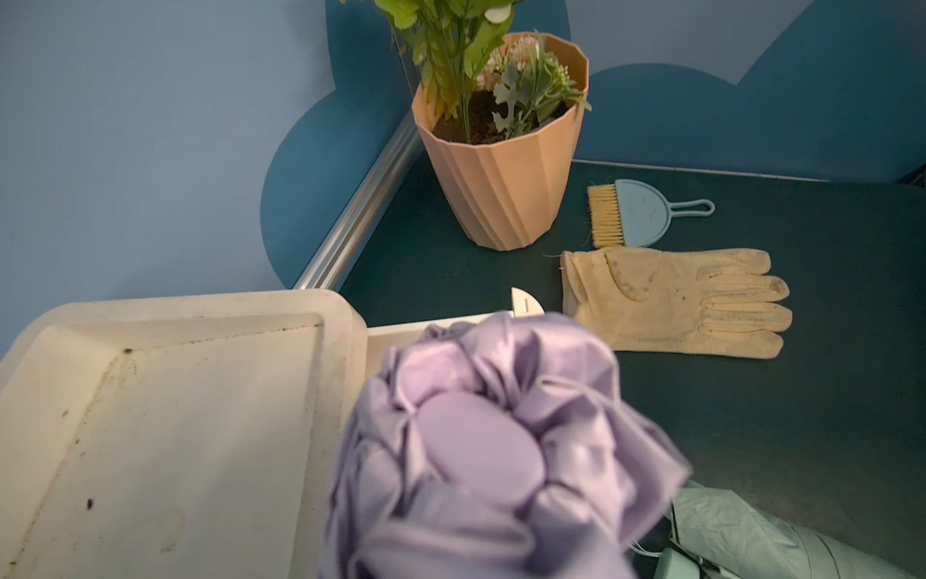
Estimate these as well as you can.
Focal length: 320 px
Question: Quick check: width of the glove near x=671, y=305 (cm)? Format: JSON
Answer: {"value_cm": 13}

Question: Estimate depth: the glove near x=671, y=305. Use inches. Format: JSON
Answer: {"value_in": 15}

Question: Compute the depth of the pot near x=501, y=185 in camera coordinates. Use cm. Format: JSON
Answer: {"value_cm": 36}

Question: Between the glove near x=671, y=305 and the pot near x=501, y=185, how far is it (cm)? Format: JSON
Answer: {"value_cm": 25}

